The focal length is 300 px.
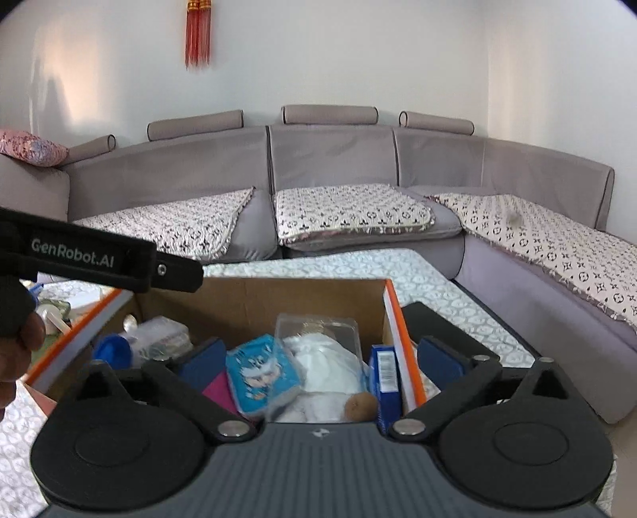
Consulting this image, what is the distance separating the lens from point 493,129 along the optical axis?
4.982ft

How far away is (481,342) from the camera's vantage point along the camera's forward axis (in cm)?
30.3

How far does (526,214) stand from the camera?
96.9 cm

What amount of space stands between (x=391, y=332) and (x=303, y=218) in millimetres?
742

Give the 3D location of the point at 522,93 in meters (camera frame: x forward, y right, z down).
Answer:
(1.191, 1.149, -1.039)

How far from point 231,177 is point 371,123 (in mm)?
782

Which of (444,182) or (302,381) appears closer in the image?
(302,381)

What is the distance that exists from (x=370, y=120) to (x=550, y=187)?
3.267 ft

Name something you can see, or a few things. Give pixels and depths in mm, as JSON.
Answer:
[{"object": "tissue pack", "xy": [261, 377], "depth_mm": 206}, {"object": "blue cap", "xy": [113, 351], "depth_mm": 161}, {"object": "blue barcoded box", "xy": [384, 377], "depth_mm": 180}]

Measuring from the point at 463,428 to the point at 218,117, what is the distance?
61.37 inches

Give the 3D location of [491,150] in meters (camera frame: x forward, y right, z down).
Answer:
(1.460, 1.006, -0.739)

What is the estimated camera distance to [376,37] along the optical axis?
126.1 centimetres

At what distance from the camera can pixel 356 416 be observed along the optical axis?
0.155 metres

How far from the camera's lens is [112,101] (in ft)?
3.640

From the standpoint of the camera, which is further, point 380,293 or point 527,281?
point 527,281

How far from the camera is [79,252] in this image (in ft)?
0.257

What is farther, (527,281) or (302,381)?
(527,281)

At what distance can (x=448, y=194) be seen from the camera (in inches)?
47.76
